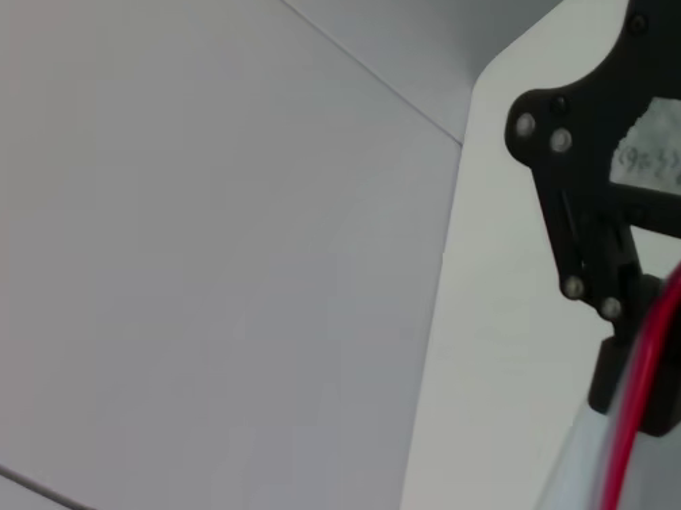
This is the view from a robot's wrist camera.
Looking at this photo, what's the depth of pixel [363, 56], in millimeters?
531 millimeters
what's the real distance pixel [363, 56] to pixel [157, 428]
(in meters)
0.277 meters
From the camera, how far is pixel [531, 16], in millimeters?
675 millimeters
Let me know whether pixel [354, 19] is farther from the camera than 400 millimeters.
yes
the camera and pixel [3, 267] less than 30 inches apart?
yes
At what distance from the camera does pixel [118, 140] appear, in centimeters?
40.9 centimeters
